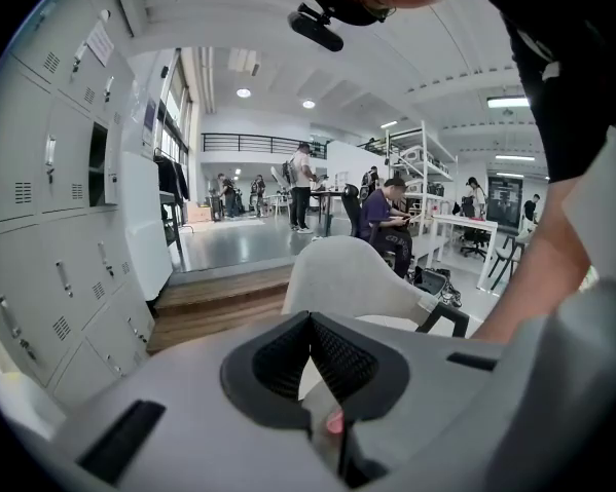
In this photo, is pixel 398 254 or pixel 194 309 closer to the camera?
pixel 194 309

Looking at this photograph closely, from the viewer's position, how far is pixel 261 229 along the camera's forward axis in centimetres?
301.9

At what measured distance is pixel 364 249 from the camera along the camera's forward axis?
0.46m

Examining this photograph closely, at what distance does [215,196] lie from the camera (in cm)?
460.5

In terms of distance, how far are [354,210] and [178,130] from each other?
456.3cm

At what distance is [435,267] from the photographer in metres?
1.87

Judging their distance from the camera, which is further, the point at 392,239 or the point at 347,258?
the point at 392,239

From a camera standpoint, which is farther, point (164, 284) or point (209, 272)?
point (209, 272)

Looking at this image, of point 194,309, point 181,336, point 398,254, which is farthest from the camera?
point 398,254

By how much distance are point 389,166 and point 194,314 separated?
9.327 ft

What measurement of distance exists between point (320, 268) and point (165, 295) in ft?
4.44

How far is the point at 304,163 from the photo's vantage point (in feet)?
7.55

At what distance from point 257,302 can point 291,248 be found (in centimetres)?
88.7

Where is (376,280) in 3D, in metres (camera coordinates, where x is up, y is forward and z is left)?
(-0.109, 0.452, -0.212)

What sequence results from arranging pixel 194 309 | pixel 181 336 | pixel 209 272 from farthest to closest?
pixel 209 272 > pixel 194 309 > pixel 181 336

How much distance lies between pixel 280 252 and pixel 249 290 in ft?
2.26

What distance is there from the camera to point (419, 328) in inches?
15.89

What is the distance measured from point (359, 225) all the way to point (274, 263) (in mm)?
1033

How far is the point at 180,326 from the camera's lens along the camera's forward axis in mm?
814

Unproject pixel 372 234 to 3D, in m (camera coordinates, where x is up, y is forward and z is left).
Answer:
(0.114, 1.534, -0.670)

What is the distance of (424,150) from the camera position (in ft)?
4.89

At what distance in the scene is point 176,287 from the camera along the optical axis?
3.592 feet

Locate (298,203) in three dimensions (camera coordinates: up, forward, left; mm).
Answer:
(721, 2578, 157)
